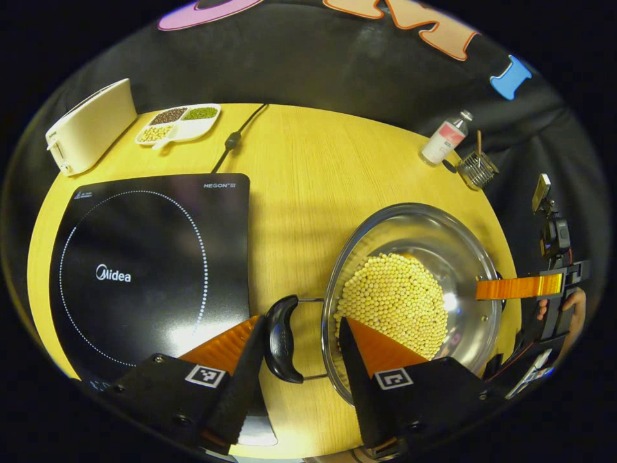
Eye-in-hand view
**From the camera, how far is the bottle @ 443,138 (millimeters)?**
319

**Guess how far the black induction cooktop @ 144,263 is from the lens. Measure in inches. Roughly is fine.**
5

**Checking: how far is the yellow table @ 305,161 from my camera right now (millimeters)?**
298

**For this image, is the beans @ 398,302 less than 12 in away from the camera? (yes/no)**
Yes

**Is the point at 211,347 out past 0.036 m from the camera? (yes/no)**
Yes

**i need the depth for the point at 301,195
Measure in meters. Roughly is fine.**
0.27

